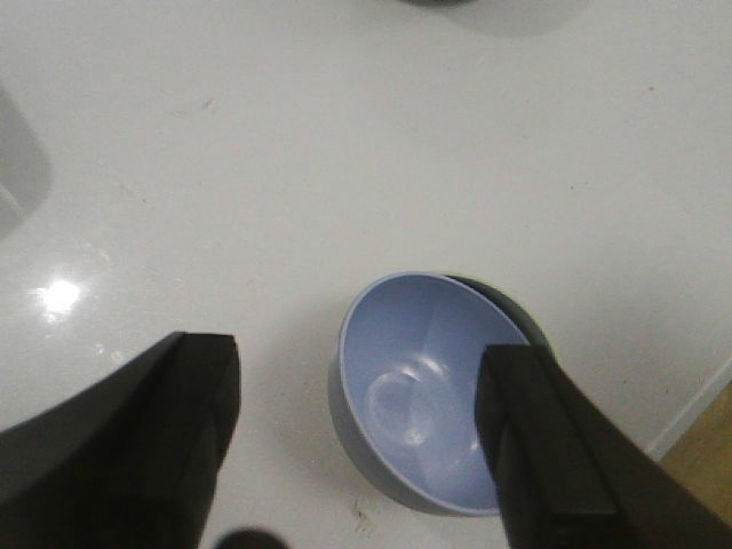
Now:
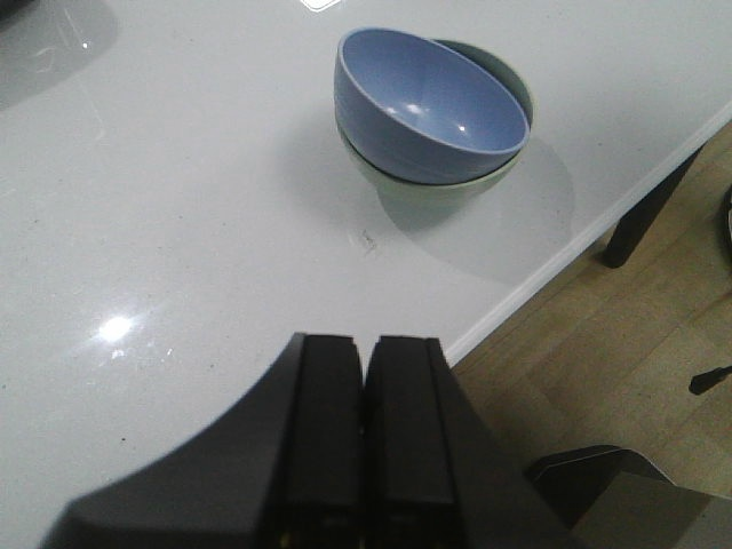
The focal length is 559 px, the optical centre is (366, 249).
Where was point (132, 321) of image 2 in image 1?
out of view
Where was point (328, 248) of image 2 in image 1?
[314, 526]
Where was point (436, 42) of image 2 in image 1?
[453, 280]
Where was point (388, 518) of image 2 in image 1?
on the gripper
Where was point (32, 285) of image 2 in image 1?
out of view
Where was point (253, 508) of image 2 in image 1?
on the gripper
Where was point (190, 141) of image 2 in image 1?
hidden
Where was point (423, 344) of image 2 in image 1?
on the gripper
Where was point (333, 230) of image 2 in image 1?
[320, 499]
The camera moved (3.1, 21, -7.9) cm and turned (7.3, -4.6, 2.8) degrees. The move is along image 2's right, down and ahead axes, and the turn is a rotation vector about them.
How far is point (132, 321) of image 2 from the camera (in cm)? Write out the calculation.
In image 1: out of view, so can't triangulate
Estimated depth ≈ 37.0 cm
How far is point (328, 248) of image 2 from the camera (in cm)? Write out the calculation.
In image 1: (314, 526)
Lens distortion: small
Without the rotation = (314, 526) rotated by (-7.3, 4.6, -2.8) degrees = (373, 621)
Parallax in y = 621 - 248 = 373 px
Pixels from centre = 621 - 249 = 372 px
Depth = (focal length · move down - pixels from centre · move ahead) / parallax = (559 · 21 - 372 · (-7.9)) / 373 = (11739 - (-2938.8)) / 373 = 14677.8 / 373 = 39.4 cm
